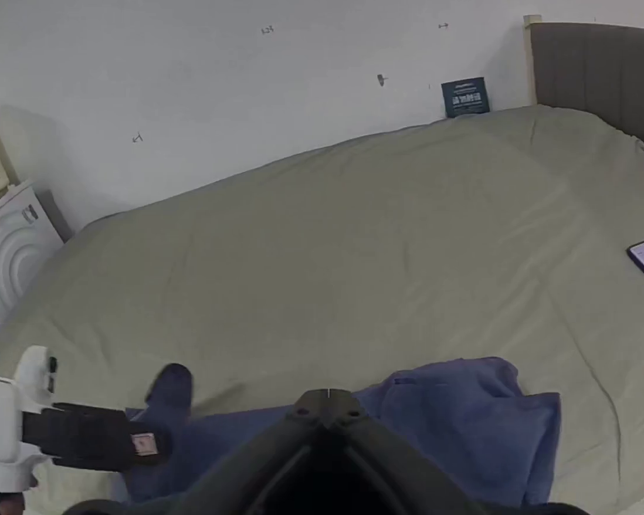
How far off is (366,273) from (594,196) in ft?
1.480

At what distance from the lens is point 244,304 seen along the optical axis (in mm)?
529

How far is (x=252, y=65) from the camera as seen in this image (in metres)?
1.037

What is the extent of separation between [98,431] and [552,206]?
681mm

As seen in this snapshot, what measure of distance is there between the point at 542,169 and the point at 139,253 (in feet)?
3.308

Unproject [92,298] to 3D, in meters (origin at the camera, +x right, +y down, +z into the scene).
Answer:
(-0.562, 0.104, 0.692)

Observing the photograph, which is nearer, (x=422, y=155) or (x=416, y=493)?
(x=416, y=493)

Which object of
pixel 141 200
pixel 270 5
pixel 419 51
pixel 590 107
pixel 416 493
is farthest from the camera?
pixel 141 200

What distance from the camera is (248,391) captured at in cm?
38.7

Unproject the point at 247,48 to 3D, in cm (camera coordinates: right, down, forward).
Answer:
(-26.8, -73.1, 100.3)

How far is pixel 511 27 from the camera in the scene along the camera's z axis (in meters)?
0.916

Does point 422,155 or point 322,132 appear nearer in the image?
point 422,155

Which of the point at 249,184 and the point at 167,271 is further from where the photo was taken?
the point at 249,184

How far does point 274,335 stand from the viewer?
0.456 m

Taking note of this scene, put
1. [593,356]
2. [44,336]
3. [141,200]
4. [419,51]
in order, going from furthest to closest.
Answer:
[141,200], [419,51], [44,336], [593,356]

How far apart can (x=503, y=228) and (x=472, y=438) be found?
1.264 feet

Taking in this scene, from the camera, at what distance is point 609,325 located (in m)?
0.299

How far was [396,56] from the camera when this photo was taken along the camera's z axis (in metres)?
1.018

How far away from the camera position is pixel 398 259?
51.3 cm

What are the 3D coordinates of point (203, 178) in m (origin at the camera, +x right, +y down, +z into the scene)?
(-0.482, -0.319, 1.271)

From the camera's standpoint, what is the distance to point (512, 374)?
266 millimetres

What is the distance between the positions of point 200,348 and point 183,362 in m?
0.035

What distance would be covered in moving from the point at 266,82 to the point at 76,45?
84.7 cm
